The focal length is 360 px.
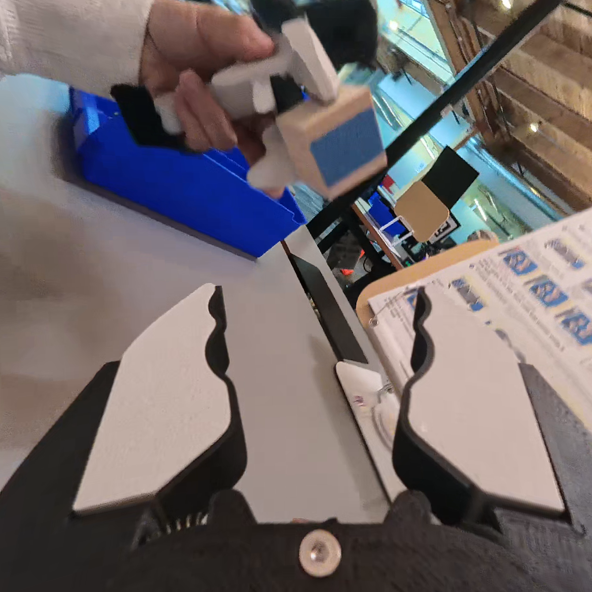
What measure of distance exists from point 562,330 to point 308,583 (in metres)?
0.480

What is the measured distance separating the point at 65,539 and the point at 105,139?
15.75 inches

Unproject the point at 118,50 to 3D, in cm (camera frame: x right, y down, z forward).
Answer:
(-11.4, -15.8, 24.6)

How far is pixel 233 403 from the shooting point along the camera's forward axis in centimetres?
7.9

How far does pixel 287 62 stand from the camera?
19.2cm

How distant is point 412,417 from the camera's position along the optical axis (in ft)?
0.237

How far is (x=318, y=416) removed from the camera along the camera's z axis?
426 millimetres

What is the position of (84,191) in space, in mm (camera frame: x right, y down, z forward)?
(-218, -107, 392)

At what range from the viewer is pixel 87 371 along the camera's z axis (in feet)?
0.860

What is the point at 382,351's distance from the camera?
439 millimetres

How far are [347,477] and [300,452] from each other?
0.074 m

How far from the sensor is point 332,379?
51.2cm

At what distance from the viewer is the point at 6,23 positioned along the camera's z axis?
0.767ft

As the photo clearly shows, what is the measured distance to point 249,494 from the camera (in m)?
0.288

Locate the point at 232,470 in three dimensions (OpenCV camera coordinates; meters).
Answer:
(-0.013, 0.037, 0.075)

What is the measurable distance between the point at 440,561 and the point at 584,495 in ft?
0.102
